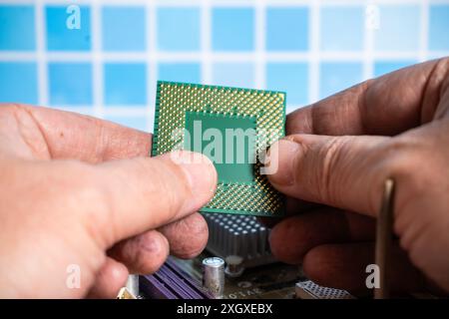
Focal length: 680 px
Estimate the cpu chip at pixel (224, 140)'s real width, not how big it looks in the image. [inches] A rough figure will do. Approx. 2 inches
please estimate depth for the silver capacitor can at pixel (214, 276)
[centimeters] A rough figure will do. Approx. 27 centimeters
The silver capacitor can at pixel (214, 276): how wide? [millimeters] Approx. 8 millimeters
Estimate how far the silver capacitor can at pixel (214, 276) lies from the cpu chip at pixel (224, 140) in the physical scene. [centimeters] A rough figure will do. Approx. 5 centimeters
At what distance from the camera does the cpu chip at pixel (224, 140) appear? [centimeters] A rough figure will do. Approx. 25 centimeters
